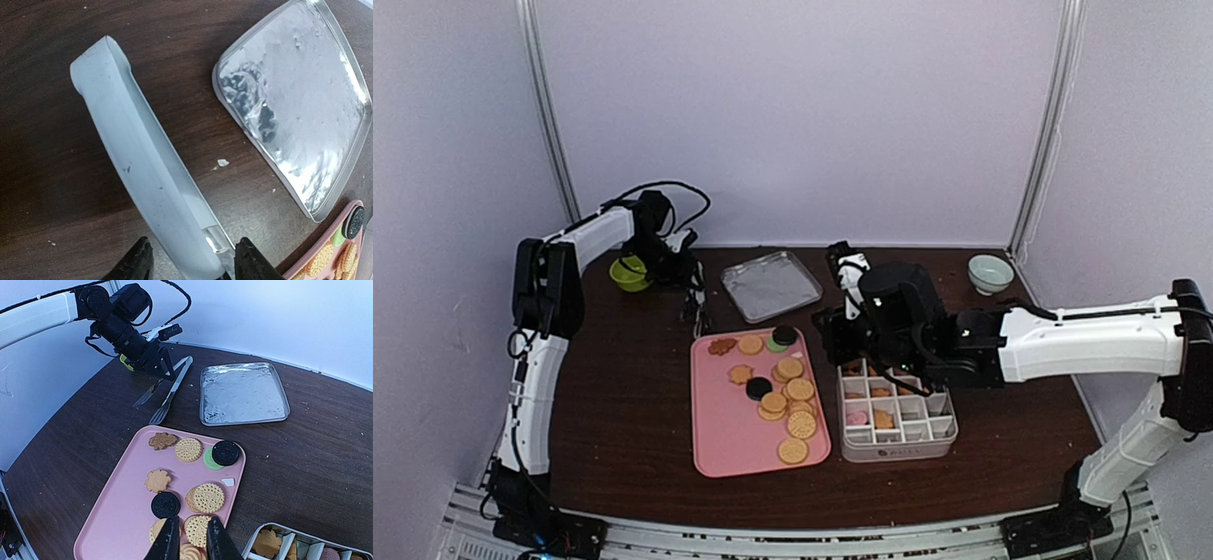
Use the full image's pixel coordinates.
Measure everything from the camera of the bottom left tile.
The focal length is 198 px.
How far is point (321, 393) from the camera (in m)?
0.389
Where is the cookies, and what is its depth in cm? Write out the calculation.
Position in the image: (207, 497)
Opposite edges: (193, 498), (224, 498)
Span in pixels = 224 - 193 = 31 px
True span: about 4.5 cm
Depth = focal length * true span / span in pixels = 198 * 4.5 / 31 = 28.7 cm
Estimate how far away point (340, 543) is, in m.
0.195
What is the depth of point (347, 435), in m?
0.308
